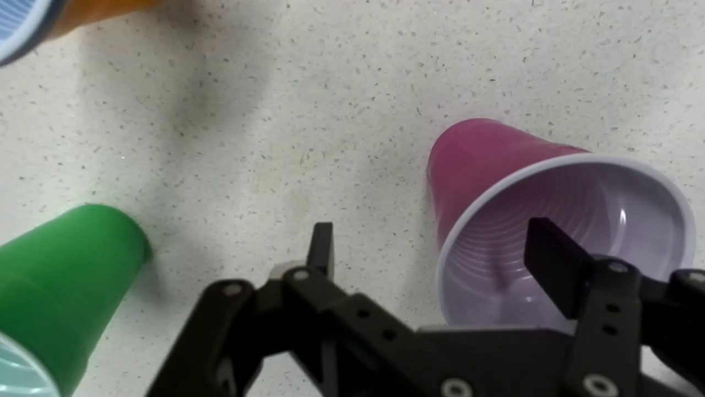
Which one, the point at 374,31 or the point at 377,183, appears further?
the point at 377,183

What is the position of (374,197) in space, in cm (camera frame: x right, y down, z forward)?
(1.2, -0.1, 25.6)

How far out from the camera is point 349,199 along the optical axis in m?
0.256

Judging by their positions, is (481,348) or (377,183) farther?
(377,183)

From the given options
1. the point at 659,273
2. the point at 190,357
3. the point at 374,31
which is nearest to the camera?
the point at 190,357

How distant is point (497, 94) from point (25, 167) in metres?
0.285

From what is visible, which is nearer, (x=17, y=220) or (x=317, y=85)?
(x=317, y=85)

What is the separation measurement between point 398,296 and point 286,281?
18.3 centimetres

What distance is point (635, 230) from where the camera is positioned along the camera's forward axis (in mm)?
171

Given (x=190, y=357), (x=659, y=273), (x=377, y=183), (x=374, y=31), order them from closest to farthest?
(x=190, y=357) → (x=659, y=273) → (x=374, y=31) → (x=377, y=183)

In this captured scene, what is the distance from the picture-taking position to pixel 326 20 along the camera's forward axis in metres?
0.215

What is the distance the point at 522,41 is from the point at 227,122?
0.564ft

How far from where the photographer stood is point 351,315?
0.093 meters

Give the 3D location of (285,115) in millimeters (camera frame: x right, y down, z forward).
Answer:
(-41, -48, 235)

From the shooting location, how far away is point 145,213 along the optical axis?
0.258 metres

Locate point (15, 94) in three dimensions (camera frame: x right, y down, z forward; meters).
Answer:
(-0.191, -0.058, 0.228)

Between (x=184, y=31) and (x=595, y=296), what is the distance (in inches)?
8.68

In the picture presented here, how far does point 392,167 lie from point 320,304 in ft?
0.516

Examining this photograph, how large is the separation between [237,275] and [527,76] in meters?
0.222

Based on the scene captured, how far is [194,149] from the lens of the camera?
242 mm

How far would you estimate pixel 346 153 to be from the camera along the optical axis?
24.4 cm

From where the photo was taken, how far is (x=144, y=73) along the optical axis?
224 millimetres

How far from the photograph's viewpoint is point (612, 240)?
0.180 meters
